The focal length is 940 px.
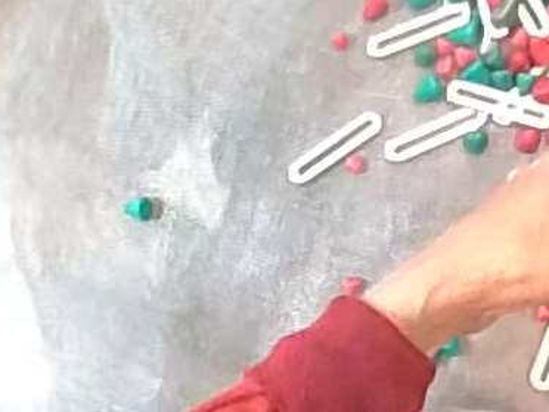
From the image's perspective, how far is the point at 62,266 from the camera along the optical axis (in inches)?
21.84

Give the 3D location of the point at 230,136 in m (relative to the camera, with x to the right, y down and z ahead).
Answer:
(-0.024, -0.039, 0.546)

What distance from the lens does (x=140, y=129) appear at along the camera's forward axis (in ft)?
1.808

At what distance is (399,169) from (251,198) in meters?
0.087

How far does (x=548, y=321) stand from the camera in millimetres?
496

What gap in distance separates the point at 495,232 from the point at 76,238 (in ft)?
0.882

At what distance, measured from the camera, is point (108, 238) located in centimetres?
54.9

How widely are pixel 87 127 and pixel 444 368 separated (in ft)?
0.804

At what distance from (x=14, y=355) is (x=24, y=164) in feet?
0.364

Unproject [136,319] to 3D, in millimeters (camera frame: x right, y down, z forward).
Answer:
(-78, 65, 540)

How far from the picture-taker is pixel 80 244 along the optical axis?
21.75 inches

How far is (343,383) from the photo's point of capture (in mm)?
354

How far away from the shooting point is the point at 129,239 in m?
0.548

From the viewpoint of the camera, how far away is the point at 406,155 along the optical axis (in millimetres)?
515

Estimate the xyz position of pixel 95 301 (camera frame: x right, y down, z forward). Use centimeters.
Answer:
(-10.2, 5.6, 54.8)

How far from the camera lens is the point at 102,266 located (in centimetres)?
54.9
